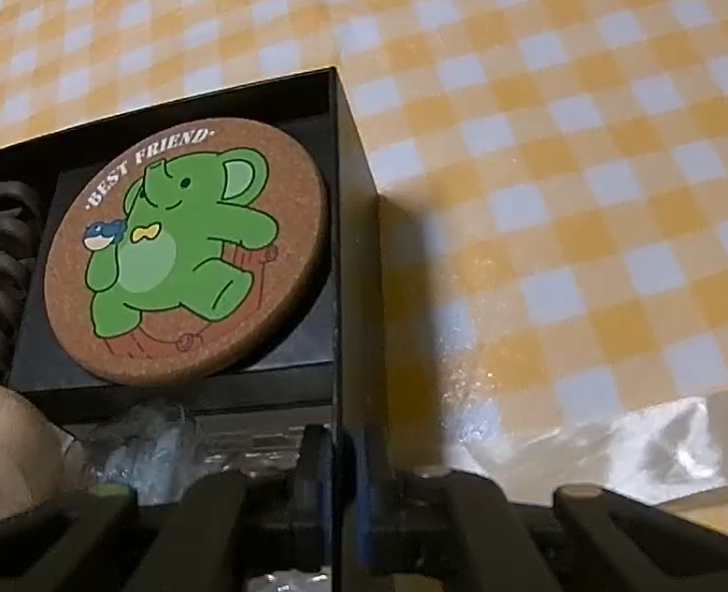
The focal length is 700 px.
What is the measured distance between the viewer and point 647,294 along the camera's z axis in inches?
9.12

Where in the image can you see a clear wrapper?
(660,451)

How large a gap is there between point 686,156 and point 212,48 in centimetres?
23.5

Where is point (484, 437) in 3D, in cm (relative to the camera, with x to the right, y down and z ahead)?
(3.9, 4.6, 21.9)

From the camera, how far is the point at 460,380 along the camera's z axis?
0.231 meters

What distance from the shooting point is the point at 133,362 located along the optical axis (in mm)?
192

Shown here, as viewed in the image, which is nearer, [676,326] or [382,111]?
[676,326]

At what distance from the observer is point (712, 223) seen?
23.8 cm

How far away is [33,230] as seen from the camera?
24.9 cm

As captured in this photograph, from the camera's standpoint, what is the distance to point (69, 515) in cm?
7.9

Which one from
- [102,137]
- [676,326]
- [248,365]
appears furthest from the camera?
[102,137]

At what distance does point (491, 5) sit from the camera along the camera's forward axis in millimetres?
310

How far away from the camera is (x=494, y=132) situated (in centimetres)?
27.7

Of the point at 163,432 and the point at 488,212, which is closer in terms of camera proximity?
the point at 163,432

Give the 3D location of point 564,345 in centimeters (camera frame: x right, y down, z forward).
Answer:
(6.8, 1.7, 22.9)

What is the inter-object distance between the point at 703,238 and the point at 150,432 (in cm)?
20.5

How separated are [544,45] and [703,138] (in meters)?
0.084

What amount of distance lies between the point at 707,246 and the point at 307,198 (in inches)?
5.81
